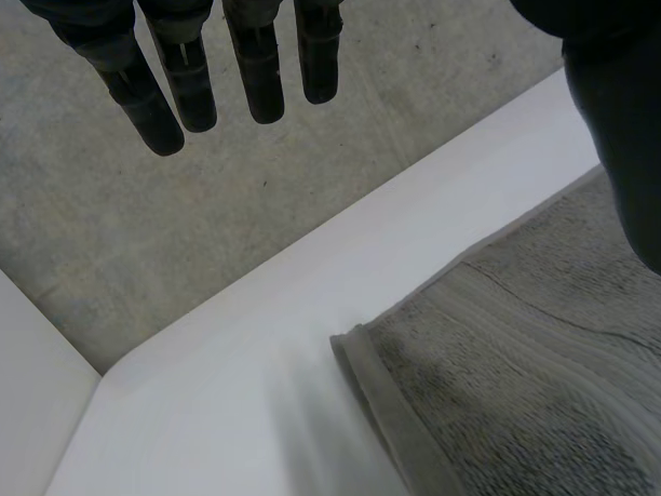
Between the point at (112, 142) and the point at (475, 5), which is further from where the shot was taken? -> the point at (475, 5)
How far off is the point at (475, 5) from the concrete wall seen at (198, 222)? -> 53.7 centimetres
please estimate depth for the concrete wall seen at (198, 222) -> 61.3 centimetres
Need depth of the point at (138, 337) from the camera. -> 62.7 centimetres
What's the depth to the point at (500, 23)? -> 66.8 centimetres
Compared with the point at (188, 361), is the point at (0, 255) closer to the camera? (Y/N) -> N
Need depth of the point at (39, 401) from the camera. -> 46.5 centimetres
